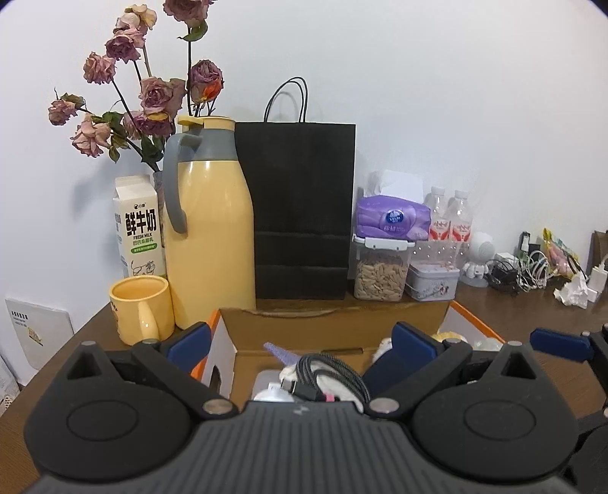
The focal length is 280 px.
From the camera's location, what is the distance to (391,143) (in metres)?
0.571

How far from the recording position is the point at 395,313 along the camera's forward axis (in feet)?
1.184

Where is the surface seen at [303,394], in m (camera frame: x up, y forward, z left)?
(-0.097, 0.179, -0.001)

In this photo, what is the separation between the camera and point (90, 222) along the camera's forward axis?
587mm

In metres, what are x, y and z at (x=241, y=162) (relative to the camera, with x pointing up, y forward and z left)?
(0.162, 0.482, 0.107)

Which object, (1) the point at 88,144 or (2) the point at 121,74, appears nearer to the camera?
(1) the point at 88,144

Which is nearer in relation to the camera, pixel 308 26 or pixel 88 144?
pixel 88 144

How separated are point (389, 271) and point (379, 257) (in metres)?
0.034

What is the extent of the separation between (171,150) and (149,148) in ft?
0.703

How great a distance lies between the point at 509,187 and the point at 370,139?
0.423 m

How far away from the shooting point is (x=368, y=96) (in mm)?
540

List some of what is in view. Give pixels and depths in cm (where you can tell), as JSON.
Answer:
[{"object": "yellow mug", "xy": [138, 307], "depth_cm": 31.9}, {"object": "yellow jug", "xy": [209, 228], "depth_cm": 35.5}, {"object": "coiled braided cable", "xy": [331, 373]}, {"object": "brown table", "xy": [513, 303], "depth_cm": 50.3}, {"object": "milk carton", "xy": [138, 228], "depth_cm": 42.8}, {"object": "black paper bag", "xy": [304, 208], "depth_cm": 49.9}]

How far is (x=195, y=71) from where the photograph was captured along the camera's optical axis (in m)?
0.351

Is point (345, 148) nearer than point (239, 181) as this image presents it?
No

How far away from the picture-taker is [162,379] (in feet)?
0.224

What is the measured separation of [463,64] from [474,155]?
0.245m

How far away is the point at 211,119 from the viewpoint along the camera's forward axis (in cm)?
33.9

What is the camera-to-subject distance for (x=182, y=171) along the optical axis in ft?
1.133
